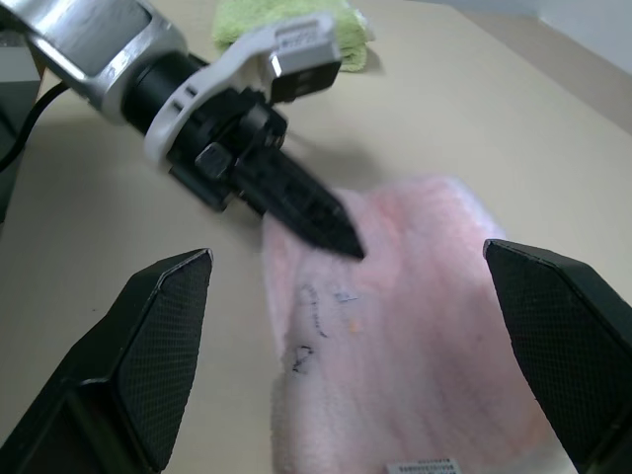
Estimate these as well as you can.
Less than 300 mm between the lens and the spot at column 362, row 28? no
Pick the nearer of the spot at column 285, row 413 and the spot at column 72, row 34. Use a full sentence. The nearer to the camera, of the spot at column 285, row 413 and the spot at column 72, row 34, is the spot at column 285, row 413.
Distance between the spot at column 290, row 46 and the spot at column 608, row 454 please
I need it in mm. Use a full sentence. distance from the spot at column 290, row 46 to the spot at column 608, row 454 is roughly 197 mm
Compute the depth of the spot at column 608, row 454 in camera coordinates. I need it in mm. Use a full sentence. By my estimate, the spot at column 608, row 454 is 62 mm from the camera.
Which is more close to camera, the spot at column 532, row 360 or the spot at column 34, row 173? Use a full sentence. Of the two, the spot at column 532, row 360 and the spot at column 34, row 173, the one nearest the camera is the spot at column 532, row 360.
